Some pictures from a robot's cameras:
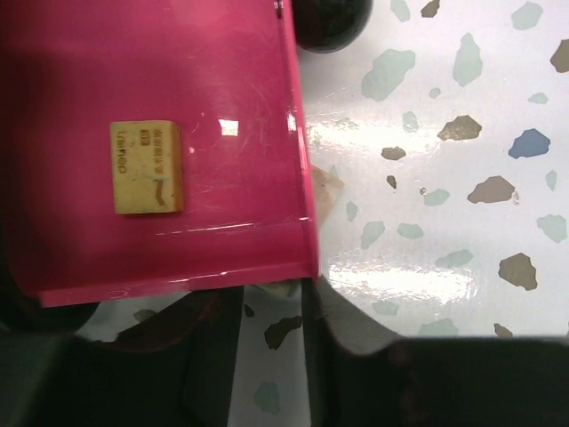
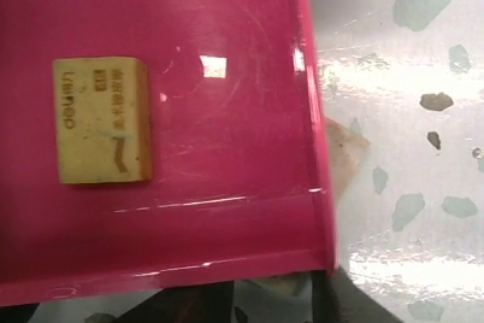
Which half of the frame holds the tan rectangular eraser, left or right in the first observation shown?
Left
